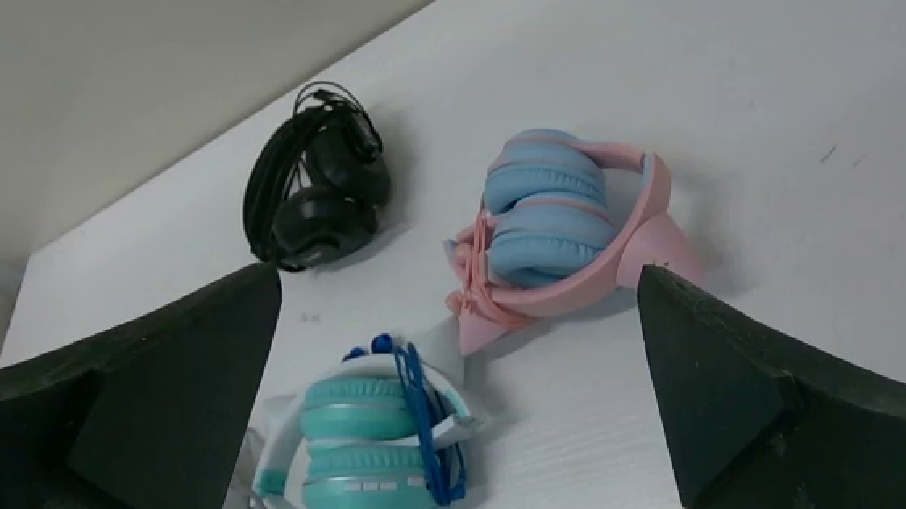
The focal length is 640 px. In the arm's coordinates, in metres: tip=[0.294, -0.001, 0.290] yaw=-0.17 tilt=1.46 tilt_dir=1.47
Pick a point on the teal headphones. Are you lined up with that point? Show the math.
Teal headphones: at (378, 443)
Where the gripper would land, going straight down: (733, 466)
Error right in the picture ≈ -0.195 m
Error up in the picture ≈ 0.019 m
Picture right, in the arm's axes = (cos(yaw), sin(yaw)) = (cos(-0.17), sin(-0.17)) = (0.986, -0.169)
Picture up, in the arm's axes = (-sin(yaw), cos(yaw)) = (0.169, 0.986)
Move = error right × picture right + error up × picture up = -0.195 × (0.986, -0.169) + 0.019 × (0.169, 0.986) = (-0.189, 0.052) m
New position = tip + move = (0.294, -0.001) + (-0.189, 0.052) = (0.105, 0.051) m
Length of the move = √((-0.189)² + 0.052²) = 0.196 m
Lined up (within 0.02 m)? 0.196 ≥ 0.02, so no
